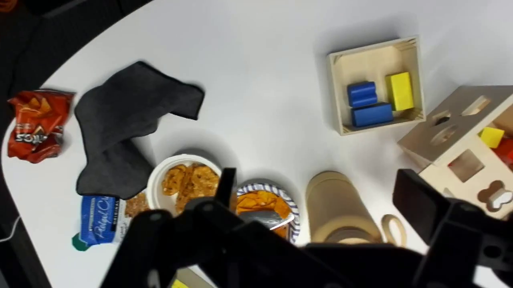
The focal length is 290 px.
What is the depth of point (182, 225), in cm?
11.2
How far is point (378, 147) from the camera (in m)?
0.54
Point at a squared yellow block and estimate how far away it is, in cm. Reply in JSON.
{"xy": [398, 80], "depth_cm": 48.3}
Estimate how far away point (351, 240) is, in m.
0.33
